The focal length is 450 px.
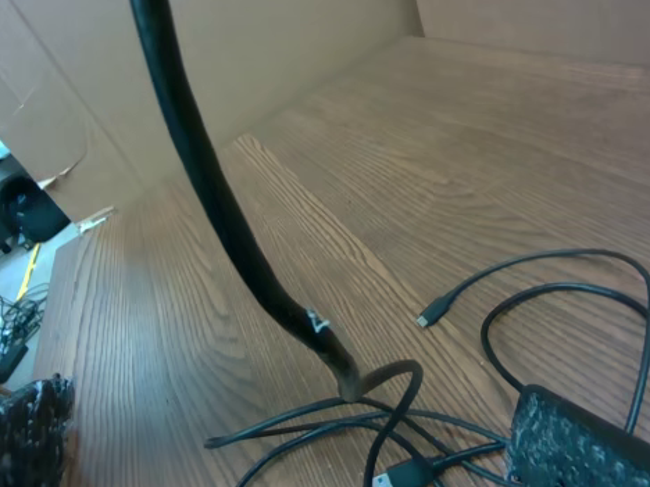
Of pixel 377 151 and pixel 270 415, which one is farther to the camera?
pixel 377 151

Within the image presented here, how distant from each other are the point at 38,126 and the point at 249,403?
634 mm

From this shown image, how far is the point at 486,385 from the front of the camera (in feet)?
1.052

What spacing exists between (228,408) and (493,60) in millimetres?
614

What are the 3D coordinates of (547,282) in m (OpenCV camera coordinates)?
(0.174, 0.030, 0.364)

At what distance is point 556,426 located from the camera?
83 mm

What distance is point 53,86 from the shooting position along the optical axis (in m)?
0.703

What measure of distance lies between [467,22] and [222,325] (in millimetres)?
622

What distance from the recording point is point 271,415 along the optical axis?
36.7cm

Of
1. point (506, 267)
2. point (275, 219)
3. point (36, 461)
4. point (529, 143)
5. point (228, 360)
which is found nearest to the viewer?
point (36, 461)

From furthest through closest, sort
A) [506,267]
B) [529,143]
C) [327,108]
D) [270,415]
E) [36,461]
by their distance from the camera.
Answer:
[327,108]
[529,143]
[506,267]
[270,415]
[36,461]

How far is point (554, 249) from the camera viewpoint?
386 mm

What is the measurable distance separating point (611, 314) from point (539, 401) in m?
0.286

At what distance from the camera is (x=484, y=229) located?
433 mm

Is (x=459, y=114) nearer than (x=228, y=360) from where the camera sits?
No

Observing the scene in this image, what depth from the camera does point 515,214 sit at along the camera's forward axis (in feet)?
1.417

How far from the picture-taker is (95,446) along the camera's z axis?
41.3 centimetres

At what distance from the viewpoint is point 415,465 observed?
29.4cm

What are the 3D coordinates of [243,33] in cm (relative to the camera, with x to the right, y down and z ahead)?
(-14.4, -37.0, 78.2)

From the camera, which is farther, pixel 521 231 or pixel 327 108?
pixel 327 108

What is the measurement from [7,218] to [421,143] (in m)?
3.917

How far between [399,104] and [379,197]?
23.3 centimetres

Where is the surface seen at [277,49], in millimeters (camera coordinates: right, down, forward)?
(-89, -357, 818)
